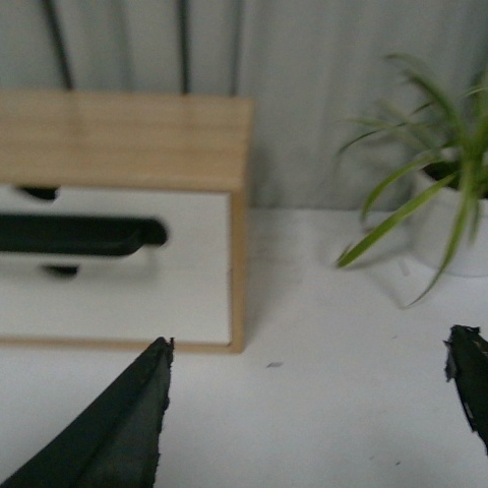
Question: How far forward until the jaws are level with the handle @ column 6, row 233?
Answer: About 21.9 centimetres.

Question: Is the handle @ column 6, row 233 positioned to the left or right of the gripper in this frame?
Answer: Going by the photo, left.

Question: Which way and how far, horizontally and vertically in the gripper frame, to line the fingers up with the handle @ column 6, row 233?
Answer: It's 21.8 centimetres to the left and 8.6 centimetres down.

